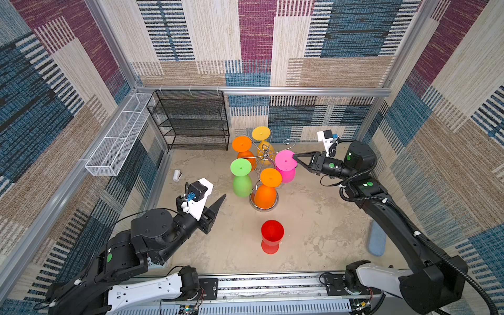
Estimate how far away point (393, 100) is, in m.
0.942
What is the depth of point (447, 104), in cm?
67.8
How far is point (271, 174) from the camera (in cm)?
68.7
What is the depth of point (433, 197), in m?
0.744
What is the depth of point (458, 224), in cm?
65.3
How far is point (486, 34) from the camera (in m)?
0.561
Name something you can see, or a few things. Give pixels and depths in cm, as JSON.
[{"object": "red wine glass", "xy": [272, 233], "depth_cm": 79.6}, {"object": "small white stapler", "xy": [177, 174], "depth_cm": 105.3}, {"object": "white wire mesh basket", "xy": [108, 157], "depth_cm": 72.0}, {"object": "yellow wine glass", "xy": [266, 153], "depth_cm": 74.1}, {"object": "black wire mesh shelf", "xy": [188, 120], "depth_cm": 112.6}, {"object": "chrome wine glass rack", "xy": [265, 209], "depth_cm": 96.4}]
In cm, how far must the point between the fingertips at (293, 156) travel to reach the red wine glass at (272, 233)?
33.1
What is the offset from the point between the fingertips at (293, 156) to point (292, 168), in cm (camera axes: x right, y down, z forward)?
-0.3, 4.0, -0.1
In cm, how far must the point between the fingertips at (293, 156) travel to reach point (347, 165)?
17.2
